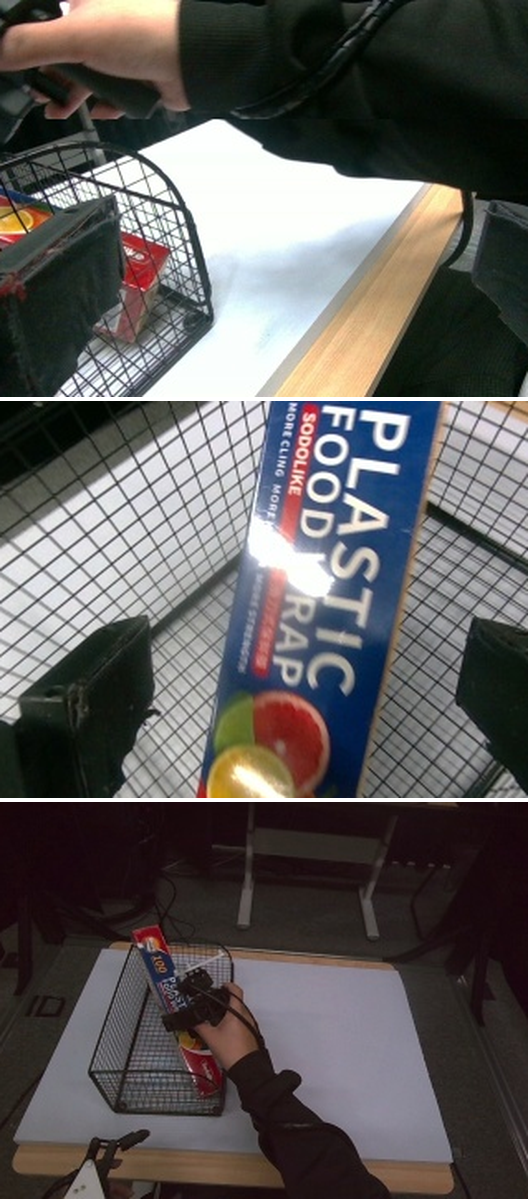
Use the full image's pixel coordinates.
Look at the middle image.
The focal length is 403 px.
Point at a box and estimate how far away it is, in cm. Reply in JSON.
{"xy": [318, 614], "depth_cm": 12.2}
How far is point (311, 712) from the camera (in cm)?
12.3
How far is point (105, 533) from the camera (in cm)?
31.1
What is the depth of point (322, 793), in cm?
12.3
